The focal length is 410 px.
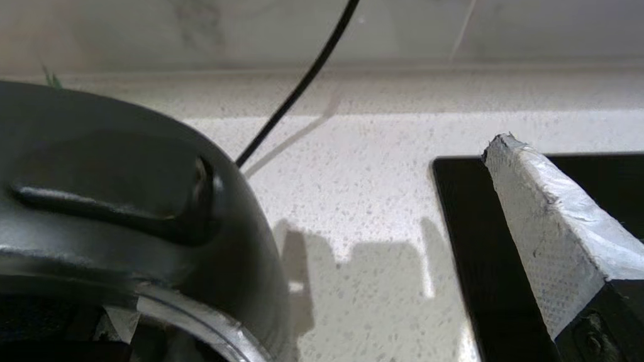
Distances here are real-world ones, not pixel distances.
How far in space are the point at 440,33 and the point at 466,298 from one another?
0.681 ft

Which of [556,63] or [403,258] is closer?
[403,258]

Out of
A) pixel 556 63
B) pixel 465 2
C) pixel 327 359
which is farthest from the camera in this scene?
pixel 556 63

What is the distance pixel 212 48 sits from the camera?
33.1cm

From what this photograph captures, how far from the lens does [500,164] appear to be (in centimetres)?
12.0

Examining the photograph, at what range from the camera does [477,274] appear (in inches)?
11.94

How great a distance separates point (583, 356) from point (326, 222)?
9.53 inches

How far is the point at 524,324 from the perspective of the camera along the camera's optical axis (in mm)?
285

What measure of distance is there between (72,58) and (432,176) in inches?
12.58

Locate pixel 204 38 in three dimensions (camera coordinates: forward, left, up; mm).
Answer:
(322, 96, 116)

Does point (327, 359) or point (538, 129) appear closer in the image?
point (327, 359)

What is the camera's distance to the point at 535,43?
1.162 ft

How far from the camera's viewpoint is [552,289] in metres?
0.095

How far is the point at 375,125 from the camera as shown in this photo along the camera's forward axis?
1.237ft

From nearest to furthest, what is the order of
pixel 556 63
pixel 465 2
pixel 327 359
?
pixel 327 359 < pixel 465 2 < pixel 556 63

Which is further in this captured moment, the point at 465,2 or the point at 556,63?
the point at 556,63

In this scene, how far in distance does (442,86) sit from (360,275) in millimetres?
191

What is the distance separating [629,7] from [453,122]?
15.6cm

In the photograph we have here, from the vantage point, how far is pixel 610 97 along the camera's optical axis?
0.394 m

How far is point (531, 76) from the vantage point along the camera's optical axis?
1.258 feet

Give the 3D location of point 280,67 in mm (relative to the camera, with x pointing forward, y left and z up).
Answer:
(354, 37, 99)

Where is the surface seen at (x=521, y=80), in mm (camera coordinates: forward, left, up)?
(383, -182, 92)

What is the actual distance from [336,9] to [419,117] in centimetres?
13.0
